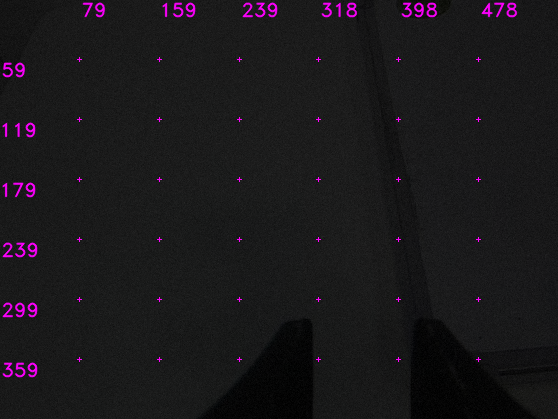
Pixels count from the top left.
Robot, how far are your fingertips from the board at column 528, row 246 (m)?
0.267
